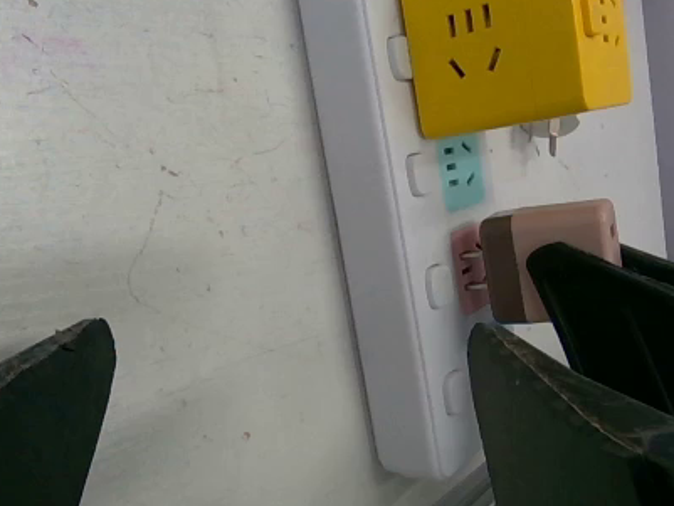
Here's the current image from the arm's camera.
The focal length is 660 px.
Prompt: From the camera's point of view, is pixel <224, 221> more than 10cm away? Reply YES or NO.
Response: YES

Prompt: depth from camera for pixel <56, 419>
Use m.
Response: 0.118m

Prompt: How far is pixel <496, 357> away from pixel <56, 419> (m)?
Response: 0.084m

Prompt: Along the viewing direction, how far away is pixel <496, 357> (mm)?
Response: 129mm

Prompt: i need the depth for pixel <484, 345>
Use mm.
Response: 138mm

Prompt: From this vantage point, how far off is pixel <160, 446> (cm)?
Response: 18.5cm

